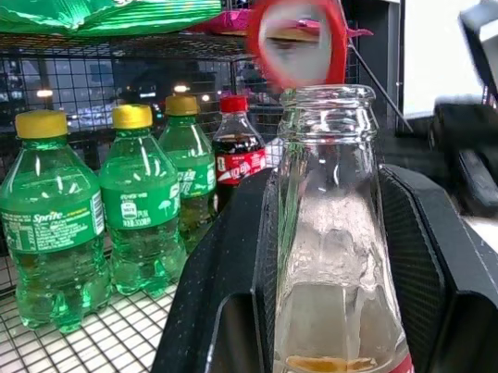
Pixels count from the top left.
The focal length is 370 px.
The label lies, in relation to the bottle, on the left side of it in the image.
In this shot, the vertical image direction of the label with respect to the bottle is down.
